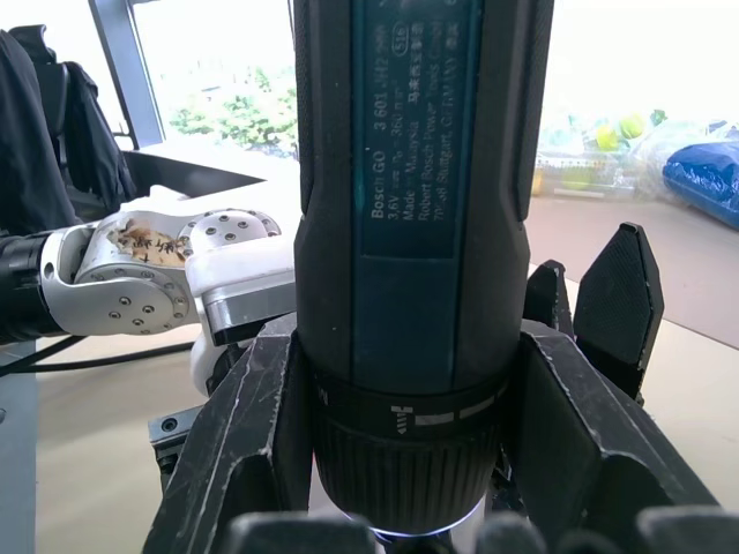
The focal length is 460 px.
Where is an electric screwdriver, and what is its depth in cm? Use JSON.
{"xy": [419, 91], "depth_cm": 5.8}
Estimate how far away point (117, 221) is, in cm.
24.8
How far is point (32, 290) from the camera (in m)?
0.236
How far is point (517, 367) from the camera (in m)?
0.079
